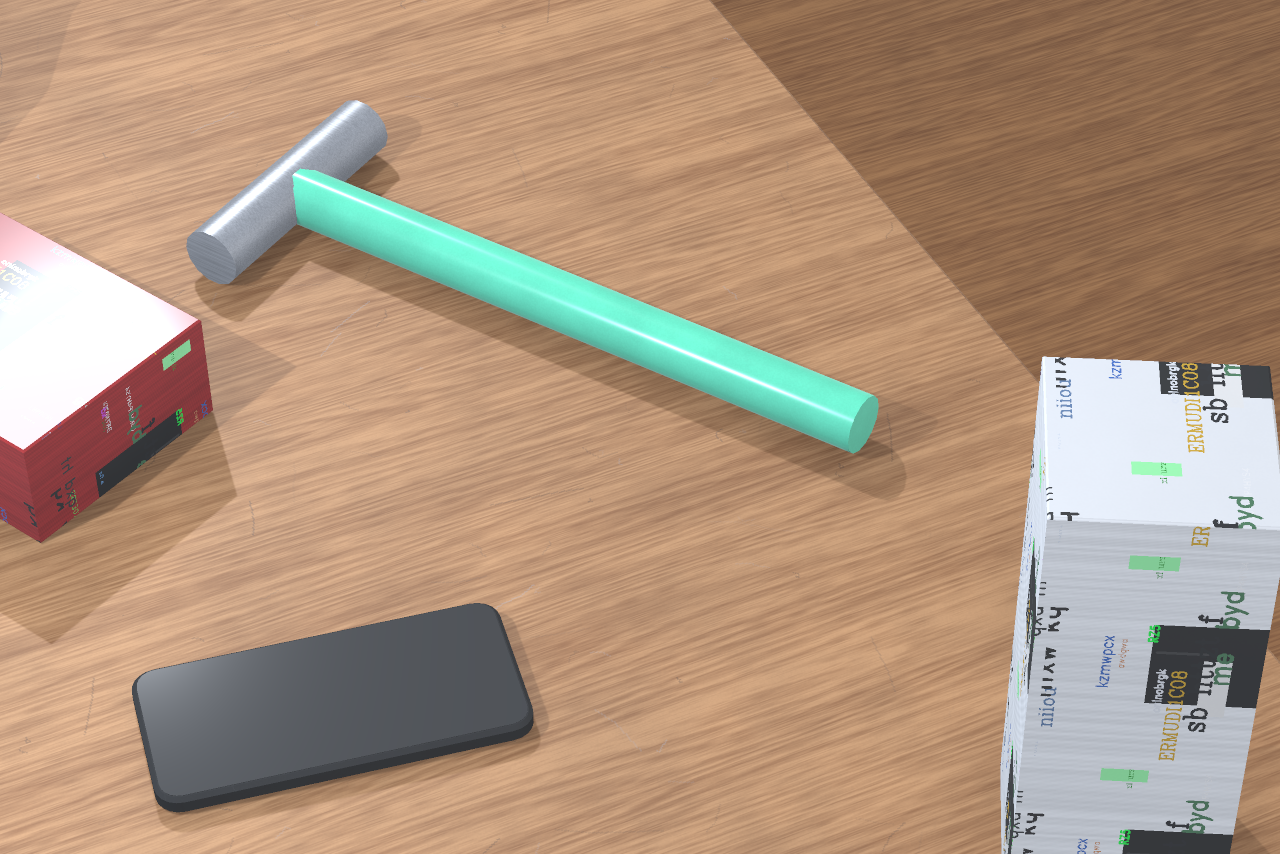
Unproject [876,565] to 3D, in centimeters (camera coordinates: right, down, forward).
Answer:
(9.2, 5.4, 123.0)

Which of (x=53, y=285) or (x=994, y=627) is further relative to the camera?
(x=53, y=285)

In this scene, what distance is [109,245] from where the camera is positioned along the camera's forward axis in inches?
54.31

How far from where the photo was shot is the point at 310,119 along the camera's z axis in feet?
4.743

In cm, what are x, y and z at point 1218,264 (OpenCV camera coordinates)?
(50.6, -14.2, 276.8)

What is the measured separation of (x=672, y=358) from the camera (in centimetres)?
129.3

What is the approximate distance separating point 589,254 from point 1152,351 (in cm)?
138.8

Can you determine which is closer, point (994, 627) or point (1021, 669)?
point (1021, 669)

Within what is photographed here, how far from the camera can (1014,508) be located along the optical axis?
1.253 meters

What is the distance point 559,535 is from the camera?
4.079ft

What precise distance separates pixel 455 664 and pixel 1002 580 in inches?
8.47

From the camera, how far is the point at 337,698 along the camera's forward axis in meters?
1.169

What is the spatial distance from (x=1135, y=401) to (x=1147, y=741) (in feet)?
0.371

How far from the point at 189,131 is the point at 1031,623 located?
0.574 metres

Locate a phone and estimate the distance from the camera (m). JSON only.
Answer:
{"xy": [330, 706], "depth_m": 1.166}

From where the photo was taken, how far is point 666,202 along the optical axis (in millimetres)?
1398

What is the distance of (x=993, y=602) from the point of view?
1.214 meters

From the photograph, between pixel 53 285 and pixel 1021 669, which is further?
pixel 53 285
